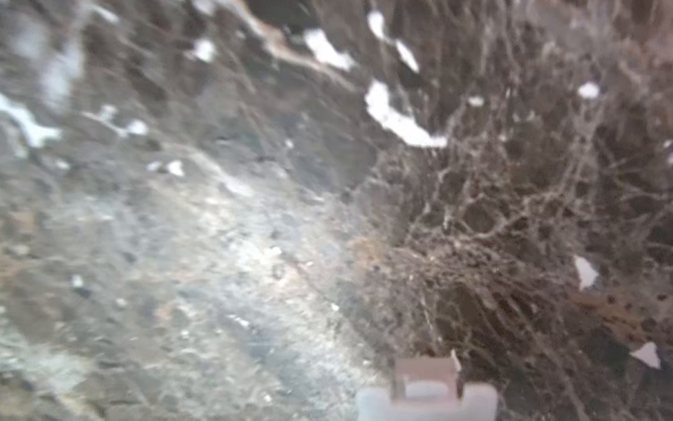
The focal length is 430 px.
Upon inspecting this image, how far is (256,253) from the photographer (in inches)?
4.62

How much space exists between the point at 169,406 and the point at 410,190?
91 mm

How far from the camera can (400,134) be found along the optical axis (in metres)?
0.103

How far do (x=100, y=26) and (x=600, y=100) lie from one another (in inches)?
4.56

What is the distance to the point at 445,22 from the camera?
9.7 cm

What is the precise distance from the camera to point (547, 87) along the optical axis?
94mm

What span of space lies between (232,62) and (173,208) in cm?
3.7

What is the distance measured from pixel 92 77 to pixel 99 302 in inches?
2.14

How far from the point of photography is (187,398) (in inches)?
5.14

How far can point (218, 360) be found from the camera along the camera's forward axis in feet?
0.413

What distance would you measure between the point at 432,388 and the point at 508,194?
0.163 ft

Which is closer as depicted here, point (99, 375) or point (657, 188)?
point (657, 188)

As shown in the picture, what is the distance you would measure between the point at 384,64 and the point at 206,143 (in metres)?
0.047

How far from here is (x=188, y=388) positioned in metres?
0.130

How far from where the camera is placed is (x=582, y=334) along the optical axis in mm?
102

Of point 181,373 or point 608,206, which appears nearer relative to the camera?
point 608,206

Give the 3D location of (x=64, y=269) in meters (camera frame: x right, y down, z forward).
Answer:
(-0.070, 0.015, 0.130)

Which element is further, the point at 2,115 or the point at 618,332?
the point at 2,115

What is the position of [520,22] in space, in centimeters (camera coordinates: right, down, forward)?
(4.1, -3.9, 9.3)

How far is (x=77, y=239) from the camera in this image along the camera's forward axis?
127 millimetres

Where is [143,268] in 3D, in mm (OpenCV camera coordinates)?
(-49, 15, 125)
